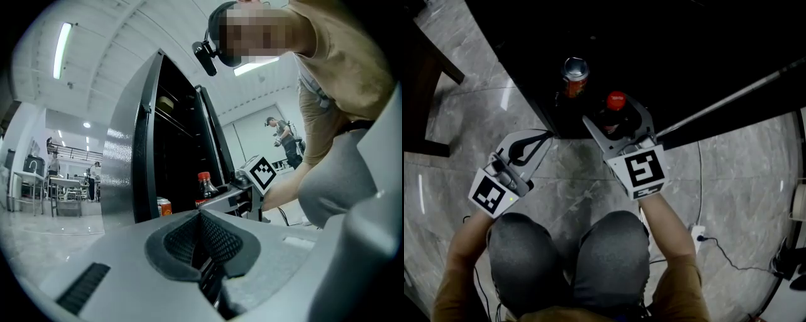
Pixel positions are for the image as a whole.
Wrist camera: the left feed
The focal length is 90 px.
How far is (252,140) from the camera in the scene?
9.748 feet

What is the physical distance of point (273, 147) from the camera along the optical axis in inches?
101.48

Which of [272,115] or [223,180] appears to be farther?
[272,115]

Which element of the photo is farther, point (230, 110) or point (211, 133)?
point (230, 110)

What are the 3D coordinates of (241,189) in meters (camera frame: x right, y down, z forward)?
(0.079, 0.054, 0.169)

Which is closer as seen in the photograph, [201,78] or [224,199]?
[224,199]

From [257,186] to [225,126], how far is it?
12.300 feet

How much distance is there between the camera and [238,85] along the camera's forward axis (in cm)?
220.3

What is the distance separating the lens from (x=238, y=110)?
3071 millimetres

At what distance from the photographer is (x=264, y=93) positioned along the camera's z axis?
246.0 cm

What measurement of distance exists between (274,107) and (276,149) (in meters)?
1.508

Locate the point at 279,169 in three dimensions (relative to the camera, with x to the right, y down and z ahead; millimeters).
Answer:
(2343, 281, 2320)

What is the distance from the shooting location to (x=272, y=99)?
2.480 metres

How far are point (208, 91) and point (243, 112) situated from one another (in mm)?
1484

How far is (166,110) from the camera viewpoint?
1.749ft

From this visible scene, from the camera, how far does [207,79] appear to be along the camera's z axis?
6.550 feet

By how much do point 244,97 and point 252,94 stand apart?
27.9 centimetres
